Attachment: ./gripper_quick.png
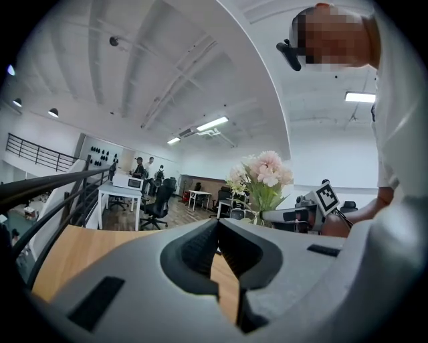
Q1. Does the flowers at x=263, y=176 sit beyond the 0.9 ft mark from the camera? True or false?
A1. false

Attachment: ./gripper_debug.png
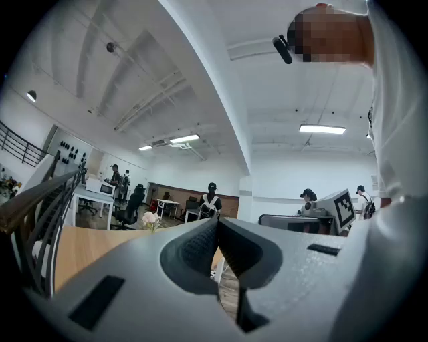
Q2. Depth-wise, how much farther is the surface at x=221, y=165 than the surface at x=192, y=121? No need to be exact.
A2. about 3 ft

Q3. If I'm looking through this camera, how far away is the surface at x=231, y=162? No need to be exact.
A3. about 13 ft

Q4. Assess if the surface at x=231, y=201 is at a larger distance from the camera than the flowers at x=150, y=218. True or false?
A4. true

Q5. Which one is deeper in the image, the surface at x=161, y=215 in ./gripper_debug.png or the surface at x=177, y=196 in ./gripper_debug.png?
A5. the surface at x=177, y=196 in ./gripper_debug.png

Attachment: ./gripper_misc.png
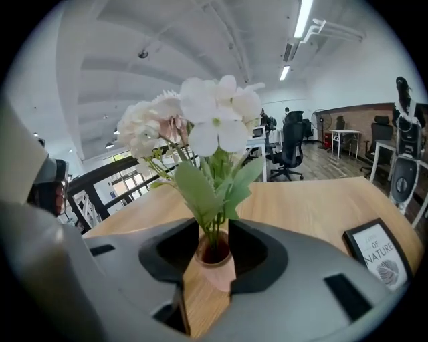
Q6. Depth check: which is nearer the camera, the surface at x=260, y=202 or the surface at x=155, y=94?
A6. the surface at x=260, y=202

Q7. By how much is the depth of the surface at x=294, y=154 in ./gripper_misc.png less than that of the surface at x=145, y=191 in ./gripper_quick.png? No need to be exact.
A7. 11 ft

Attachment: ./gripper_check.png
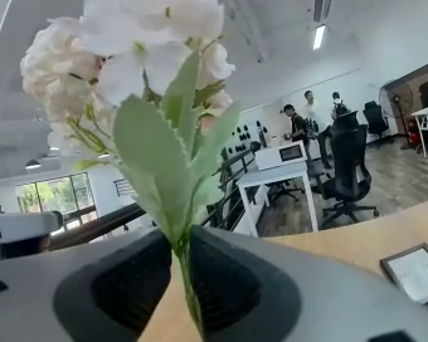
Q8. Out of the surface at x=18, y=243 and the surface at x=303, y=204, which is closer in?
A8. the surface at x=18, y=243

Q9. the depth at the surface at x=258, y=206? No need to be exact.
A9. about 10 ft

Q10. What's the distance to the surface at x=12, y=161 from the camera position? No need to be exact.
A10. about 14 ft

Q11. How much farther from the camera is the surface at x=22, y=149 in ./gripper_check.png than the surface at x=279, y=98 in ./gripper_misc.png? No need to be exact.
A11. 3 ft

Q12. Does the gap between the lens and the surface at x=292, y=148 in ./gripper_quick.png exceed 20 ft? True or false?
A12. false

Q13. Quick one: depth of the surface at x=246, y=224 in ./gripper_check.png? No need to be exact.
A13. about 8 ft

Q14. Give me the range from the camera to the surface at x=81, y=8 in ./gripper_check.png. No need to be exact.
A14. about 5 ft

